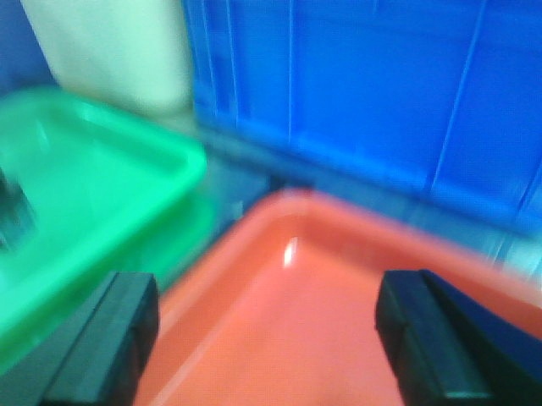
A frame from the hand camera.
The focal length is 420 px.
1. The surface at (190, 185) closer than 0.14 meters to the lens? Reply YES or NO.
NO
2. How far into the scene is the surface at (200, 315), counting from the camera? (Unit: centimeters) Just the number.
24.4
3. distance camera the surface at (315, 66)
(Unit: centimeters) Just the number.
34.5
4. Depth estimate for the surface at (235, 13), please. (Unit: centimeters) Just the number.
36.4
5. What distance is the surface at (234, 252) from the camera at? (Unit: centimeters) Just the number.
26.5
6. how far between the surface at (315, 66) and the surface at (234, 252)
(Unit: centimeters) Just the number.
17.4
